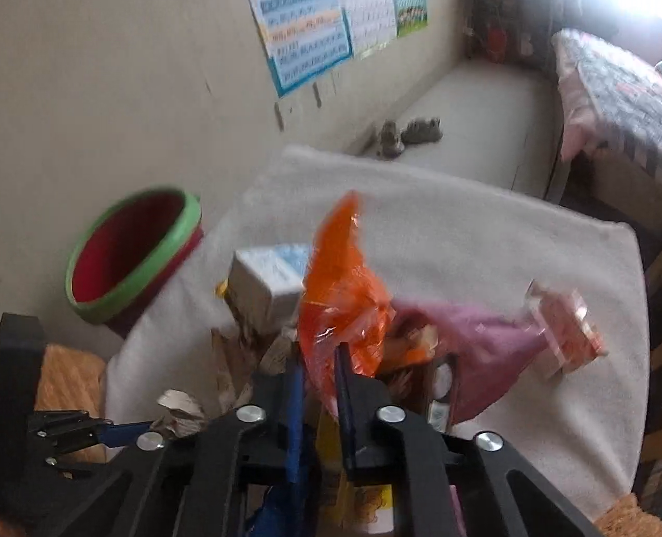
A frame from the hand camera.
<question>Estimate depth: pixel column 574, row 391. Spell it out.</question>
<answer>twenty centimetres</answer>
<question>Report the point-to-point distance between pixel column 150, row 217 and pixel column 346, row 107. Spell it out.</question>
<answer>eighty-three centimetres</answer>
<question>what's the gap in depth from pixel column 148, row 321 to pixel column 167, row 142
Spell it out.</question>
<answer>twenty-six centimetres</answer>
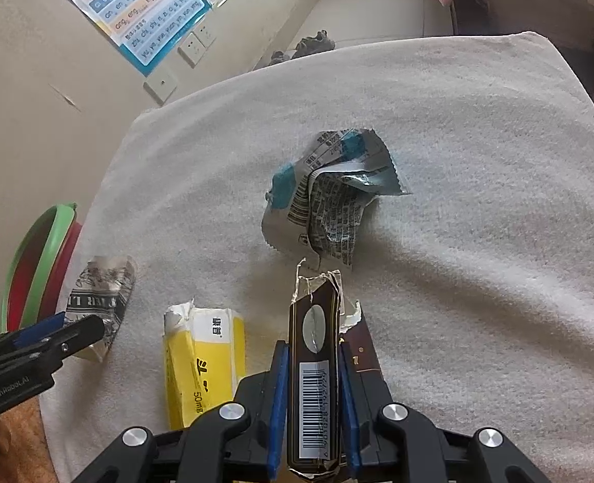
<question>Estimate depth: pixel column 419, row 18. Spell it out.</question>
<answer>one hundred centimetres</answer>
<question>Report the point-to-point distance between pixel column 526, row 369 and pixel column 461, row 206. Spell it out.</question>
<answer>ten centimetres</answer>
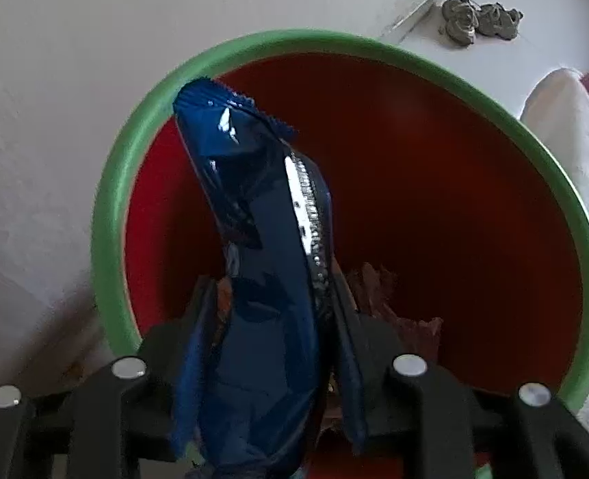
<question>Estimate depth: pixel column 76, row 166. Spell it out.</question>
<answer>thirty centimetres</answer>
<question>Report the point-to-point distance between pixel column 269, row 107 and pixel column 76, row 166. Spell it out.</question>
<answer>seventeen centimetres</answer>
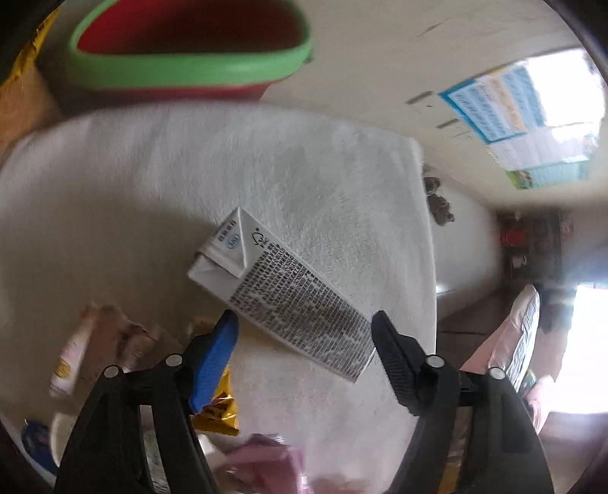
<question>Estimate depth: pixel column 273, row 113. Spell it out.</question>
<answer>thirteen centimetres</answer>
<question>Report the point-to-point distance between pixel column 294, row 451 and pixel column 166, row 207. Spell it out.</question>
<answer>eighteen centimetres</answer>
